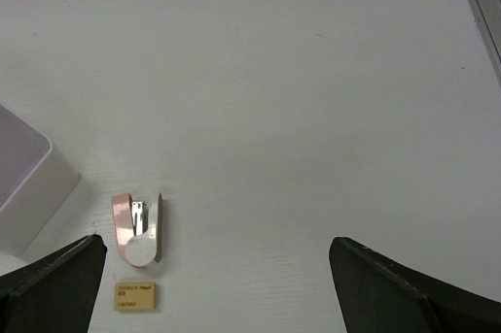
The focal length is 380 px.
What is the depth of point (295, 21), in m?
0.407
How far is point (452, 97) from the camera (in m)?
0.383
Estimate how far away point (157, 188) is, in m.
0.348
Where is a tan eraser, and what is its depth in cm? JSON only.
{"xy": [135, 297], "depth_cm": 30.7}
